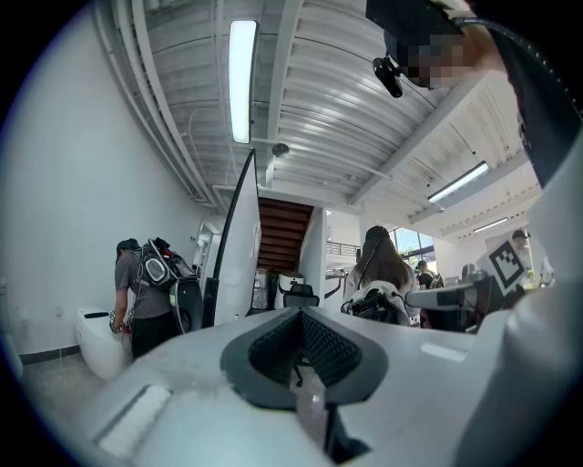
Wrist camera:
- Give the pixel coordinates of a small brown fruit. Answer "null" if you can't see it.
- null
